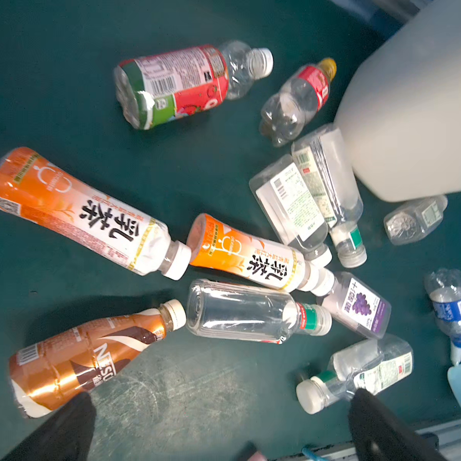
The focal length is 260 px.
how far in front of the tool tip is the orange-label bottle @ (79, 215), along the approach
I need it in meters. Roughly is fine. Leave out the unit. Answer: 0.17
Figure out whether the orange-label bottle @ (79, 215) lies left or right of the hand. Answer: left
